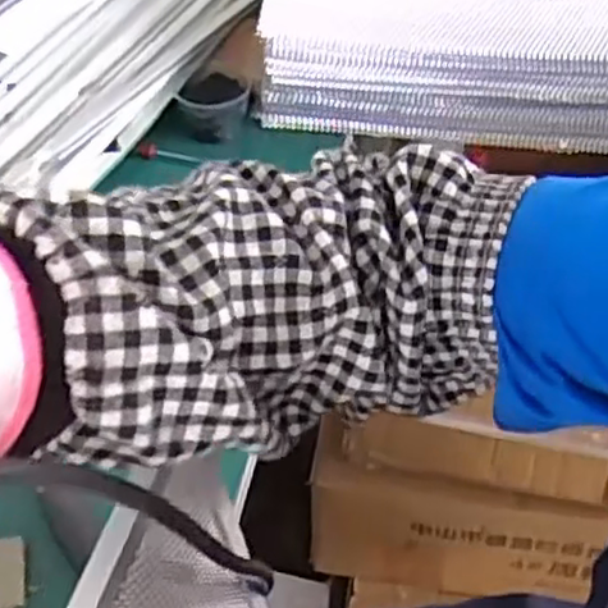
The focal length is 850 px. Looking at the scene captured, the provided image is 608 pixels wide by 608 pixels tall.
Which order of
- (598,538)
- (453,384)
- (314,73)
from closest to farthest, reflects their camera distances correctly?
(453,384)
(314,73)
(598,538)

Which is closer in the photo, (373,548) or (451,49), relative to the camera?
(451,49)

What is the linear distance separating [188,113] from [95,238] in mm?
502

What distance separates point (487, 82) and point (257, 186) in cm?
42.9

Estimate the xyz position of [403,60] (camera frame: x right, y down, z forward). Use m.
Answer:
(0.083, -0.201, 0.689)

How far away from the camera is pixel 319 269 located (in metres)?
0.31

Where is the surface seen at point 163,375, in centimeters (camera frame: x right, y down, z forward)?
(-3.8, 2.0, 24.3)

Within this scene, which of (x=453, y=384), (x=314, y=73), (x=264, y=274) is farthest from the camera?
(x=314, y=73)

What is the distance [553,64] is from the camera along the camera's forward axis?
2.198 ft

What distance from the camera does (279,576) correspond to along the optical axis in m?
1.06

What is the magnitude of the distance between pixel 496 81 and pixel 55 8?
1.187 feet

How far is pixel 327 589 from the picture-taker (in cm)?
101.8

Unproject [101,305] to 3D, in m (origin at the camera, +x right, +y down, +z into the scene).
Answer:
(-0.052, 0.000, 0.231)

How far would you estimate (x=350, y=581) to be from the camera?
1.00 meters

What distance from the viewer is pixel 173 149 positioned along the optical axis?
73.7 centimetres

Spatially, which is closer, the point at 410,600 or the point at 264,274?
the point at 264,274

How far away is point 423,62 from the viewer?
0.69m

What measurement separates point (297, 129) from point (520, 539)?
472mm

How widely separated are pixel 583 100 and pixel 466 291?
0.46 m

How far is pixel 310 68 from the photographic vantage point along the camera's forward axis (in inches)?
27.63

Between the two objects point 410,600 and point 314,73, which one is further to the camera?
point 410,600

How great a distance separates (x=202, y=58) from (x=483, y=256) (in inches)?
19.77

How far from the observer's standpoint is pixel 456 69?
68.7 cm
